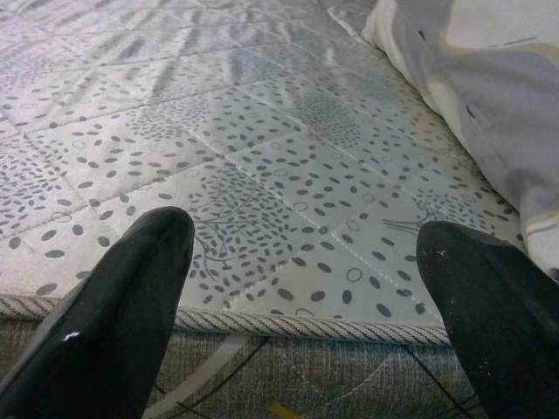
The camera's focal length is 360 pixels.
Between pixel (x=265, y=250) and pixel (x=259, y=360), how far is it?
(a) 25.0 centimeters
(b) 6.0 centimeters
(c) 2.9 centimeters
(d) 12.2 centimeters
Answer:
b
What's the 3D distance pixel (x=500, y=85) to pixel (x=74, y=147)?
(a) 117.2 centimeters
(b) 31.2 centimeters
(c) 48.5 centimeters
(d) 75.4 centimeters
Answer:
b
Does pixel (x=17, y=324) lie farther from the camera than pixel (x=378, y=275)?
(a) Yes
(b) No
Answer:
b
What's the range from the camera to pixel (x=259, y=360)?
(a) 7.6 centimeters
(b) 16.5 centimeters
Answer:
b
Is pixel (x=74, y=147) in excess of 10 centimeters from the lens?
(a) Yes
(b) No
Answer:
a
